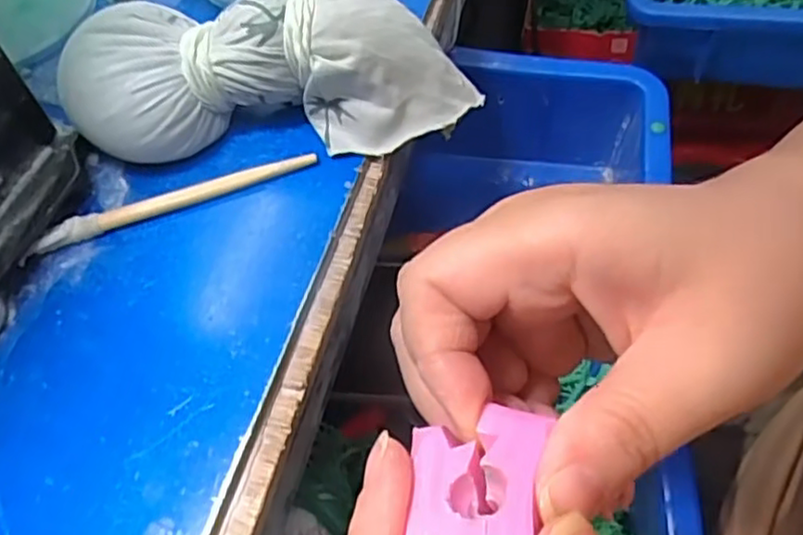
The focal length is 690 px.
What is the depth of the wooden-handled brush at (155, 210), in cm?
24.9
